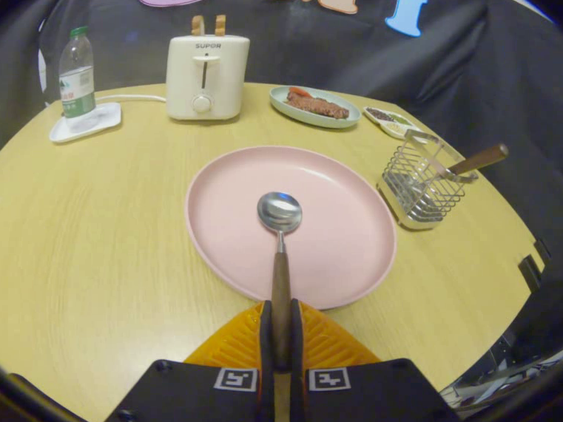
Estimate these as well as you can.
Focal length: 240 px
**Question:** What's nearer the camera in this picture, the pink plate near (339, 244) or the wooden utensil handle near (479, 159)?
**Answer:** It's the wooden utensil handle.

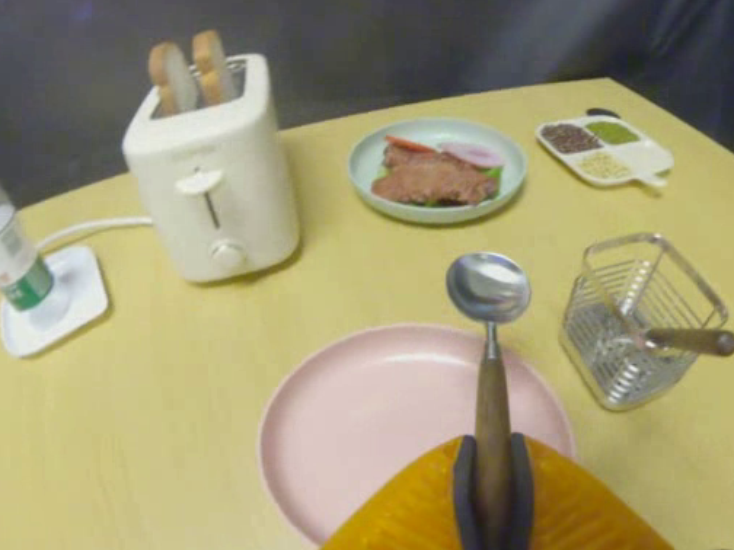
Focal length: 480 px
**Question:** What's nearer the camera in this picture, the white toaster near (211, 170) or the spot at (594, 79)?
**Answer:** It's the white toaster near (211, 170).

